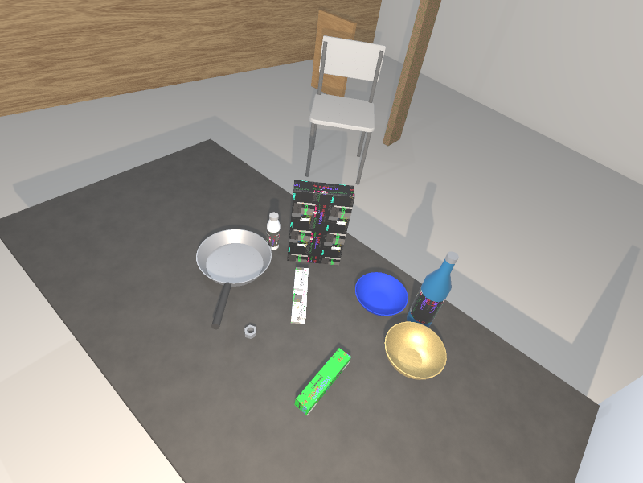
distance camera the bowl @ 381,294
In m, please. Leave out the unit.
1.27

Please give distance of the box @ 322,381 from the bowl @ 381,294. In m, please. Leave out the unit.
0.38

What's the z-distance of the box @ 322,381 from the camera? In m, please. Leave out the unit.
1.00

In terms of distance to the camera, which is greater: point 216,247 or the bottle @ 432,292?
point 216,247

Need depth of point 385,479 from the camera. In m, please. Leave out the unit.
0.89

